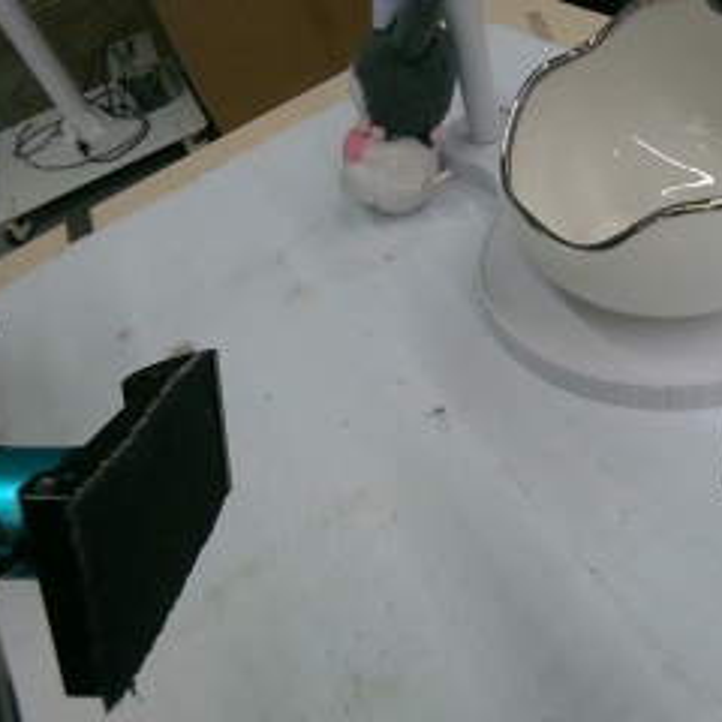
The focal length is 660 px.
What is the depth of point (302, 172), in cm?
45.1
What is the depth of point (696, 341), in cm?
25.6
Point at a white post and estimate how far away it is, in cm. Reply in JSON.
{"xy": [473, 64], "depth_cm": 36.1}
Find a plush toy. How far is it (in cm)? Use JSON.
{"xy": [401, 76], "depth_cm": 33.0}
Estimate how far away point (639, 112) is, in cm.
28.8
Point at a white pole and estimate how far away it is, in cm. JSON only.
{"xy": [73, 112], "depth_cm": 185.1}
